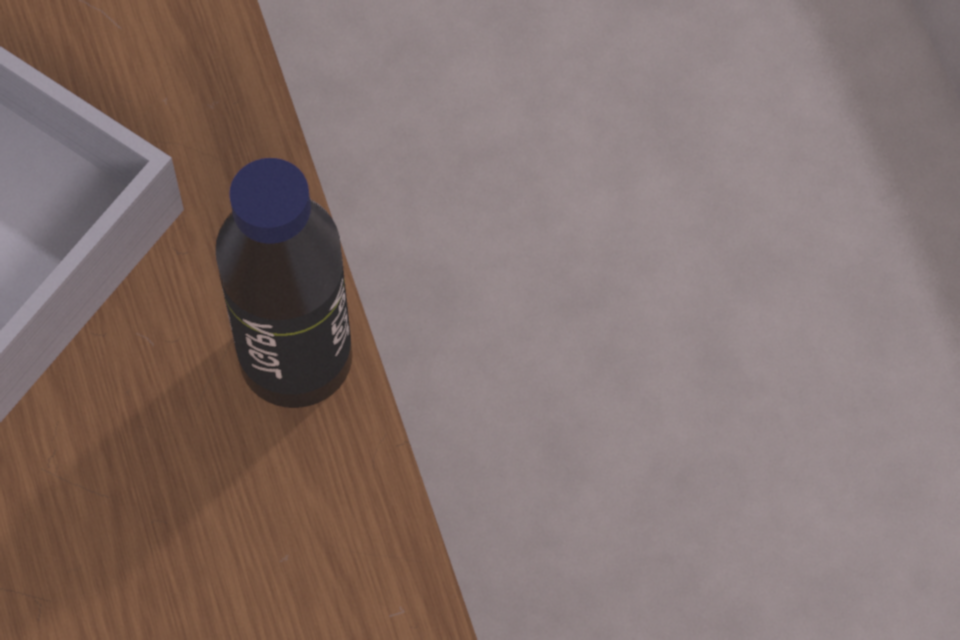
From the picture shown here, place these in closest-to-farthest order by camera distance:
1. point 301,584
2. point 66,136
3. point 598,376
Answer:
point 301,584
point 66,136
point 598,376

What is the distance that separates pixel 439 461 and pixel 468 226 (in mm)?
219

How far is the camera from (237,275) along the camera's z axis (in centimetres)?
91.9

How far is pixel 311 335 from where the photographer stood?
956mm

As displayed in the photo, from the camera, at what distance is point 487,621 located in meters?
1.890

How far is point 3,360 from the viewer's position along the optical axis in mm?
981

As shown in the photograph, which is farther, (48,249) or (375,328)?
(375,328)

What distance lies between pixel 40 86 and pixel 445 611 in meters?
0.289

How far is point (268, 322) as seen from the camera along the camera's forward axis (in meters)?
0.939

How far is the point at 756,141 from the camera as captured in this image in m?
2.078

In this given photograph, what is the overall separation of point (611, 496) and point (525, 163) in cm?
31.8

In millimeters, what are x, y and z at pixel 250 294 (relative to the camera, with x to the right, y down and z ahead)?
(-90, -10, 922)

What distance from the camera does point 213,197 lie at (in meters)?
1.061

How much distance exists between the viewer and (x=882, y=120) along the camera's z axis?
2.087 metres

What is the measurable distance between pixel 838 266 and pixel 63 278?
1144 mm

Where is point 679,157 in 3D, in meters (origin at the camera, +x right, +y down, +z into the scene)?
(0.175, -0.143, 2.071)

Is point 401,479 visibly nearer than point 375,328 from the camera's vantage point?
Yes

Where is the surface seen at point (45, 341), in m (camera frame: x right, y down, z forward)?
(-0.185, 0.009, 1.007)

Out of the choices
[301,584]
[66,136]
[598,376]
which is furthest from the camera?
[598,376]

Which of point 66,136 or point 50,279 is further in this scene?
point 66,136

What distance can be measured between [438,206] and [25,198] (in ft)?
3.306

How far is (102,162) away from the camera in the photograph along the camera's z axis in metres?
1.054

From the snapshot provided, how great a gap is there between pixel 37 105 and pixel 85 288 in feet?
0.304
